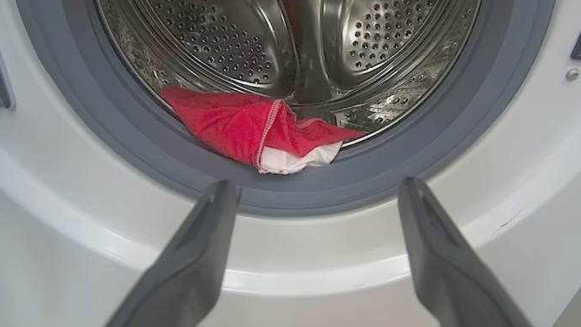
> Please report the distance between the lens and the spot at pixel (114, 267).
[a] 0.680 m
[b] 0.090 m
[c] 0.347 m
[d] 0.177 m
c
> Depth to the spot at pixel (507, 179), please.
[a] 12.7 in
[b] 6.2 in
a
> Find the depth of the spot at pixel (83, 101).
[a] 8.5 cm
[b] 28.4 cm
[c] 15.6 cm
b
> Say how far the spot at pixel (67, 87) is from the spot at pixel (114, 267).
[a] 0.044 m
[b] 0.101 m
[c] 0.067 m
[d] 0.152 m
d
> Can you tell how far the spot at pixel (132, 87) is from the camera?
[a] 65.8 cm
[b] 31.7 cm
b
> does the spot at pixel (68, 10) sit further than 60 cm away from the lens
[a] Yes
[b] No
b
